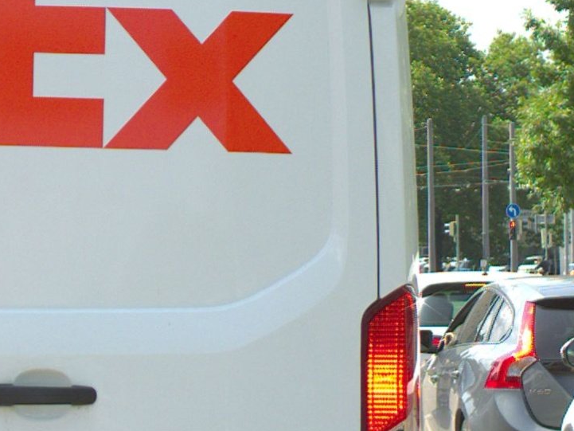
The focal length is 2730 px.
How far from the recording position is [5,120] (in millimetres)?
5179

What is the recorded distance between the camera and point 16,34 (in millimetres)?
5226

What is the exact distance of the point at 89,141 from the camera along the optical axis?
518cm

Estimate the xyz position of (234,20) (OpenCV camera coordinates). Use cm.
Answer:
(-10, -37, 523)

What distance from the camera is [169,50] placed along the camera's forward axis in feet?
17.0

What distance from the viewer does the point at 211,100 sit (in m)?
5.20

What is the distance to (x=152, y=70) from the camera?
520cm

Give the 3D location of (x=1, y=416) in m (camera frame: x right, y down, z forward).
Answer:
(-0.53, 0.37, 5.08)

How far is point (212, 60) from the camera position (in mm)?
5209

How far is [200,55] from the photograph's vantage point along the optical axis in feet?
17.3

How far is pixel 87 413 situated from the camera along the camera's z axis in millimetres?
5200

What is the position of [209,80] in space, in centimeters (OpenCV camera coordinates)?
(-15, -25, 521)
